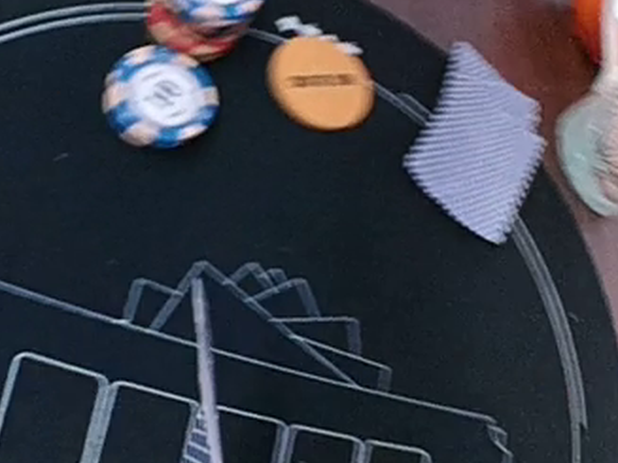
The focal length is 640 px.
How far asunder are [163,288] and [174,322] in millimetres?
13

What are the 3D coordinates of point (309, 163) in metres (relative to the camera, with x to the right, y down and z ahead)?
(0.000, -0.030, 0.280)

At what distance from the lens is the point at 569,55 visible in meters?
0.413

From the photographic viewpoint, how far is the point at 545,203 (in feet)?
1.144

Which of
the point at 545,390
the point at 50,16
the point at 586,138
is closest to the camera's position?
the point at 50,16

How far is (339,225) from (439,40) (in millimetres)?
142

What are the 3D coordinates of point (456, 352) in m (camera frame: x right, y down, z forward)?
(0.069, 0.056, 0.290)

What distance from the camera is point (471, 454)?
279 millimetres

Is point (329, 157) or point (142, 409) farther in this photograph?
point (329, 157)

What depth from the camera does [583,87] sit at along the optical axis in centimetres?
41.0

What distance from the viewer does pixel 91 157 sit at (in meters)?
0.235

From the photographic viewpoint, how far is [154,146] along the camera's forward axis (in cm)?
24.0

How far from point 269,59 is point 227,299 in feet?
0.372

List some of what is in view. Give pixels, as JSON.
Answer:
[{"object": "single card", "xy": [206, 384]}]

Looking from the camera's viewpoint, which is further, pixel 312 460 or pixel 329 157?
pixel 329 157

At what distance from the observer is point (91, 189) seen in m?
0.231

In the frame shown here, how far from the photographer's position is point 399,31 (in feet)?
1.092

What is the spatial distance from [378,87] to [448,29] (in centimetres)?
8.0
